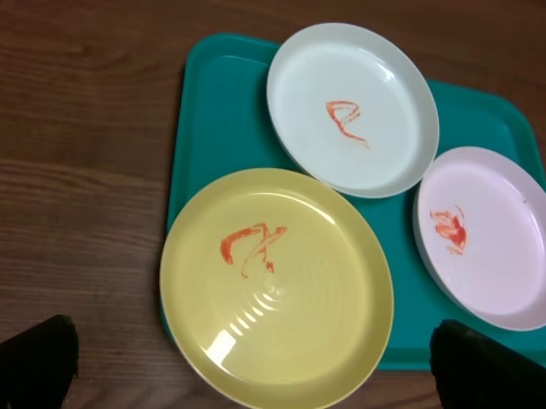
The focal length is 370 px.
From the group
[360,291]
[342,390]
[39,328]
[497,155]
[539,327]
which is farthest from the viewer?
[497,155]

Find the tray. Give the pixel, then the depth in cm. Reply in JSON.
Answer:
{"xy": [230, 114], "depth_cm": 34.6}

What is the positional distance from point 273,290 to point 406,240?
149mm

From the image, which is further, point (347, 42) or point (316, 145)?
point (347, 42)

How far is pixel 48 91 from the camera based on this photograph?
0.986ft

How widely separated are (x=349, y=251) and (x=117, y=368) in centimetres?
20.2

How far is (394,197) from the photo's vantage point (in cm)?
37.3

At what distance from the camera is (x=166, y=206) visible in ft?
0.984

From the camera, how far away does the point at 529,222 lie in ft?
1.359

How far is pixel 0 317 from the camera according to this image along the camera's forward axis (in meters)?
0.237

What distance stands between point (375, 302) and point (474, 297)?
12.3 centimetres

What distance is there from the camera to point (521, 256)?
39.7cm

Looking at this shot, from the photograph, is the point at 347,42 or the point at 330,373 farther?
the point at 347,42

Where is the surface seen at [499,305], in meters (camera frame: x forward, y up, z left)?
(0.366, -0.098, -0.220)

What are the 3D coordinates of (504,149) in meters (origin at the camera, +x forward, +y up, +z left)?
(0.451, 0.066, -0.275)

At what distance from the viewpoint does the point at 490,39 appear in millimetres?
524

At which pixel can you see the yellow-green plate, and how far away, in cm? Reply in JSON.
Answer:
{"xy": [276, 283], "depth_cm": 29.4}

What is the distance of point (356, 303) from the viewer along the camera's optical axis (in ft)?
1.008

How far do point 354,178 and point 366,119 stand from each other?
0.069 metres

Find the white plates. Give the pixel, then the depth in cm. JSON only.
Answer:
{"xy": [352, 108], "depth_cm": 38.0}
